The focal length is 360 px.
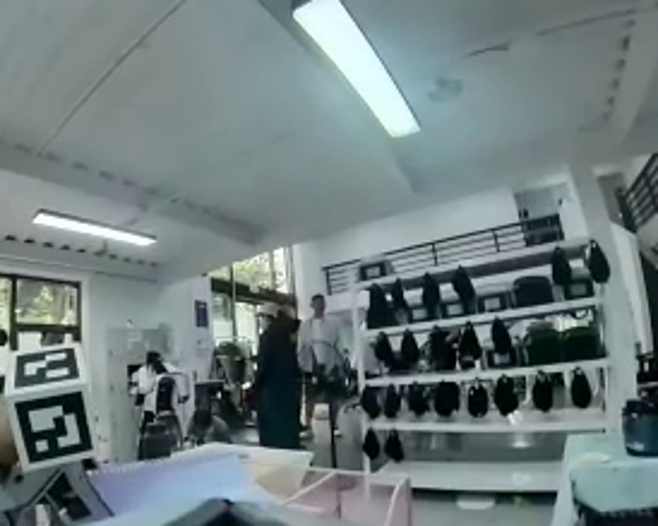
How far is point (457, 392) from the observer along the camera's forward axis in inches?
105.88

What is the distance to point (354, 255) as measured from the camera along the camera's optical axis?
9.055 metres

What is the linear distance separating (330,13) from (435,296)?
211.2 cm

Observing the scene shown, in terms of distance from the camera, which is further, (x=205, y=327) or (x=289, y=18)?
(x=205, y=327)

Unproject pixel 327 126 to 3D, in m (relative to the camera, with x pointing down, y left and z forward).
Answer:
(-0.998, -0.012, 2.666)

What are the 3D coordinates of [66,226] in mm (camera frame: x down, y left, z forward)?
(-382, 2159, 2561)

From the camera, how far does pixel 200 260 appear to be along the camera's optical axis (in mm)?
4544

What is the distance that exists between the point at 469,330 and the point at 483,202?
22.259ft

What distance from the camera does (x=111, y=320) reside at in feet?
13.425

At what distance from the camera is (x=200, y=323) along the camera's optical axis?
17.379ft

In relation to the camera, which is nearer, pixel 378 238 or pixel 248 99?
pixel 248 99

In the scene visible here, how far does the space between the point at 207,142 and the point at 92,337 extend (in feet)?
9.710

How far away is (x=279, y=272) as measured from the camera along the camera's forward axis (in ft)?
21.491

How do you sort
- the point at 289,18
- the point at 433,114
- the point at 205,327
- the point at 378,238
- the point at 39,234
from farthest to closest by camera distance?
the point at 378,238, the point at 205,327, the point at 39,234, the point at 433,114, the point at 289,18

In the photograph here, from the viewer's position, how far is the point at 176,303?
16.435 ft

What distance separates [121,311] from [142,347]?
59.6 cm

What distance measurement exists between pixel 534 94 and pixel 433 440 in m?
3.030

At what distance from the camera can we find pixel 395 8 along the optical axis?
1.767m

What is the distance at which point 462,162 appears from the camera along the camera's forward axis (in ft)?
11.213

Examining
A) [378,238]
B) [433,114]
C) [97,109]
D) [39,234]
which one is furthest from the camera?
[378,238]

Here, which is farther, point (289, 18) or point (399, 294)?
point (399, 294)

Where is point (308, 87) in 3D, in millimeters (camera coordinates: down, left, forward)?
(-1095, 96, 2234)

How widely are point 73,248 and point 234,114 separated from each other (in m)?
3.045
